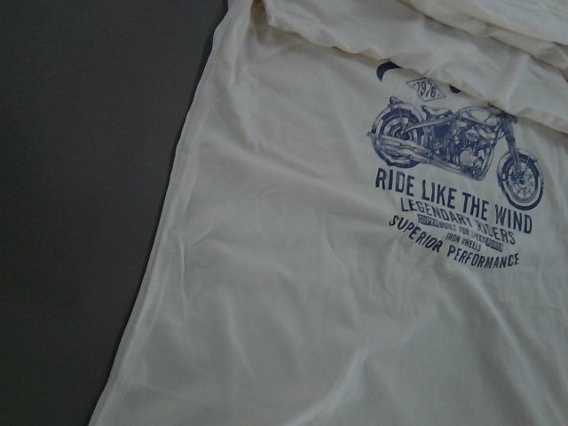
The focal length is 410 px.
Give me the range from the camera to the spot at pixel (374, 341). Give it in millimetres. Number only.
287

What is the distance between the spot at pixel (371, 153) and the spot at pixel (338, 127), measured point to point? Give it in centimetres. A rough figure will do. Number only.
3

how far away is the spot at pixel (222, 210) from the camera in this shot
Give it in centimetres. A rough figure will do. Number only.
27

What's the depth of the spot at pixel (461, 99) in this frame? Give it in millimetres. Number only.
347

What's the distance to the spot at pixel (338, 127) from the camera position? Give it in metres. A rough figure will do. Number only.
0.30

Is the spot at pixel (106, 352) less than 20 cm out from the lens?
No

